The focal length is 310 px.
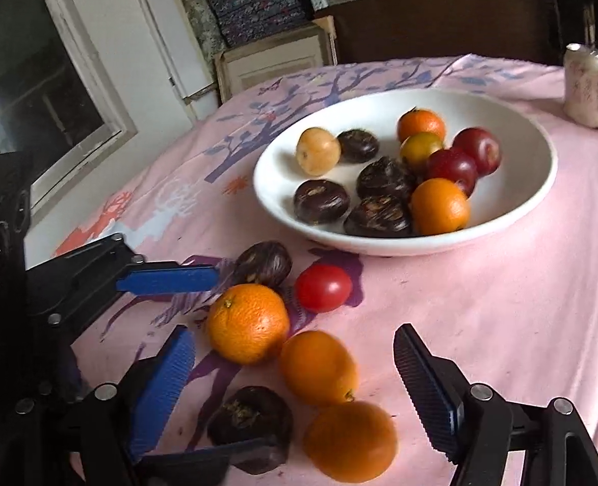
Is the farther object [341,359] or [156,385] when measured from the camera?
[341,359]

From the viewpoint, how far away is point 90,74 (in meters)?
1.02

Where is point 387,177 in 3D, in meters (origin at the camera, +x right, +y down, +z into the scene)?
(0.062, -0.046, 0.211)

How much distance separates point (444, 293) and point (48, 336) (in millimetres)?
214

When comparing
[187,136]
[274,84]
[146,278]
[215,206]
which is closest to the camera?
[146,278]

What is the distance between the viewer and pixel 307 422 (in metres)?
0.14

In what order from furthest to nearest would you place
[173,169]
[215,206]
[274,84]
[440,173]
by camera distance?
[274,84]
[173,169]
[215,206]
[440,173]

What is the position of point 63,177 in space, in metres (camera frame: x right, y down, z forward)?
(-1.018, -0.287, 1.064)

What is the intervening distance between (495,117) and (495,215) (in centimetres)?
14.1

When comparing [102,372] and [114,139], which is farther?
[114,139]

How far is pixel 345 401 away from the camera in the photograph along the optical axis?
12.9 centimetres

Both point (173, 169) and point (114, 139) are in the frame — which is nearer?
point (173, 169)

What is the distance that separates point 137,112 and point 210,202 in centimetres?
119.4

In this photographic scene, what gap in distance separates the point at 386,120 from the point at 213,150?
26.0cm

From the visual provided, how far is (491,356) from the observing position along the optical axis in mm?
131

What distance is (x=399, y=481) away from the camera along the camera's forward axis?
0.339ft

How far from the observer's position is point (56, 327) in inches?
4.47

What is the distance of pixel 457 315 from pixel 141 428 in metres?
0.16

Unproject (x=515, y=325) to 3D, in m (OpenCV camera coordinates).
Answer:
(0.118, 0.044, 0.137)

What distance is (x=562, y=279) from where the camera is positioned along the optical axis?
140mm

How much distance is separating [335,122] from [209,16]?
1.52 metres

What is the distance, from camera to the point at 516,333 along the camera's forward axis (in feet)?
0.44

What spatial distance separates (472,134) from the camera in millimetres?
200
